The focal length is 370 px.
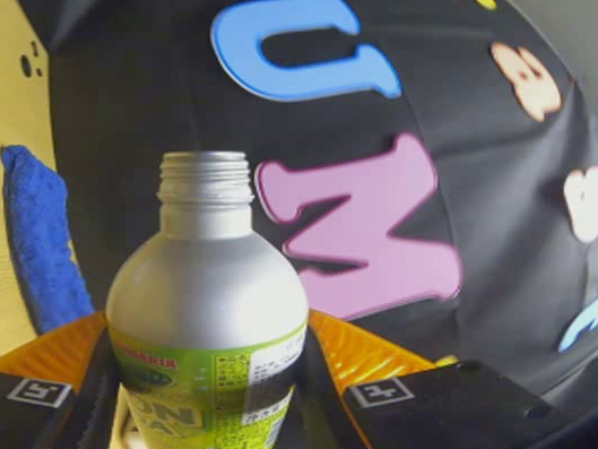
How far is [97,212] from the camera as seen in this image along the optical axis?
535mm

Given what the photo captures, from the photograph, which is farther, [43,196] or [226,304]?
[43,196]

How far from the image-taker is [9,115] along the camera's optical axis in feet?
1.105

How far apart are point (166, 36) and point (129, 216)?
0.358 meters

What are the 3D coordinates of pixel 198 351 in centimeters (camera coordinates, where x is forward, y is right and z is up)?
(9.3, -2.6, -4.1)

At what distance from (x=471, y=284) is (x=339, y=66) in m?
0.517

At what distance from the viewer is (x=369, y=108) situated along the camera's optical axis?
23.15 inches

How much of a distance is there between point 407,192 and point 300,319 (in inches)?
20.67

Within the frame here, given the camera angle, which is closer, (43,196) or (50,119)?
(43,196)

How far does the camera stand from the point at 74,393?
0.072m

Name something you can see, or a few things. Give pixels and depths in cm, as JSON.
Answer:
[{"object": "tilted bottle", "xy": [207, 326], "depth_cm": 9.3}]

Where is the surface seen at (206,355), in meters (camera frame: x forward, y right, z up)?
(0.094, -0.024, -0.043)

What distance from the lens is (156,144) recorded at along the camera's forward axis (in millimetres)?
535

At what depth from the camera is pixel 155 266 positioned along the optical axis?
9.9 cm

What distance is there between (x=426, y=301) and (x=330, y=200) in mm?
278

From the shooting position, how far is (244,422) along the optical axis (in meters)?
0.114

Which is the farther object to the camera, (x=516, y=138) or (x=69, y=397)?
(x=516, y=138)

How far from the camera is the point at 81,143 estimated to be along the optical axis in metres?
0.520
